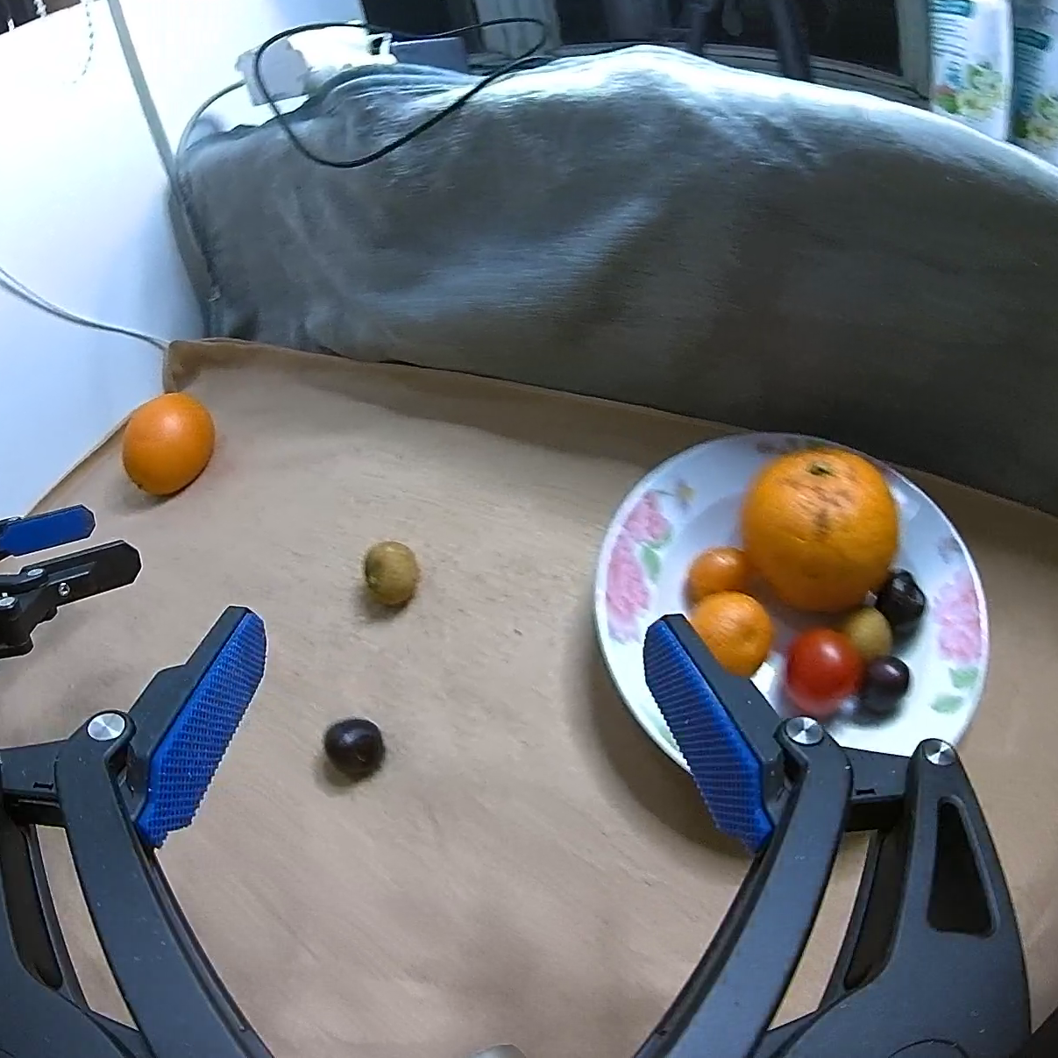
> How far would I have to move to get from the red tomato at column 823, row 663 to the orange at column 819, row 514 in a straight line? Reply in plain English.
Taking depth into account, the red tomato at column 823, row 663 and the orange at column 819, row 514 are 55 mm apart.
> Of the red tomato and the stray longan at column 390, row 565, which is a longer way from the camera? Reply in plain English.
Of the red tomato and the stray longan at column 390, row 565, the camera is farther from the stray longan.
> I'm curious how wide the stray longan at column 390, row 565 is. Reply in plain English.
The real-world width of the stray longan at column 390, row 565 is close to 25 mm.
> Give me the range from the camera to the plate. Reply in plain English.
The depth of the plate is 227 mm.
